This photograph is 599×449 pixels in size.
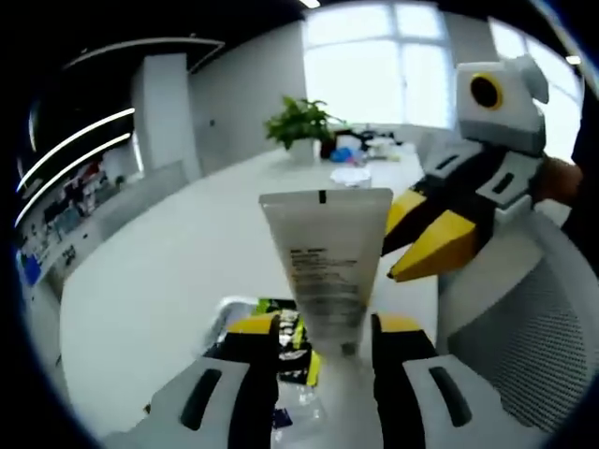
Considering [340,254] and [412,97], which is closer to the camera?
[340,254]

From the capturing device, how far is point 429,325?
0.200 meters

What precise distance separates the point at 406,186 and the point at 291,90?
214.5 cm

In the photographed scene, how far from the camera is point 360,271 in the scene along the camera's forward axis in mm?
100

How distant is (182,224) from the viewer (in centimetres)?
51.6

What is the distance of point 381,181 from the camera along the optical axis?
644mm

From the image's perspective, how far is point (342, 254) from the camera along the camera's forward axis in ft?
0.304

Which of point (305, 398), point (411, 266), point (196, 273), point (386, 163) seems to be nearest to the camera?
point (411, 266)

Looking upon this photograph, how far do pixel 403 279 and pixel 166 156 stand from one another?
9.178 feet

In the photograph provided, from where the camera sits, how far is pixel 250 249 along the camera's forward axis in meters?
0.376

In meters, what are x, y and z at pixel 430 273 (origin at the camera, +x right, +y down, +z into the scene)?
(0.058, 0.023, 0.091)

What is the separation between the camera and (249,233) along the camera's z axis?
42.7 centimetres

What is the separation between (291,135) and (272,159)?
39.1cm

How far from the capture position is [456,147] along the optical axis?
125 mm

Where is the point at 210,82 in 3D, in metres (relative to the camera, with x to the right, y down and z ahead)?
(-1.674, -2.269, 2.064)

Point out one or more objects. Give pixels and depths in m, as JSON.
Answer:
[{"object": "potted plant", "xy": [301, 123], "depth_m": 0.824}]

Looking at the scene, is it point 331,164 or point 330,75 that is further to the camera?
point 330,75

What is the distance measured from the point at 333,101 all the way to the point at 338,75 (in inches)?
13.31
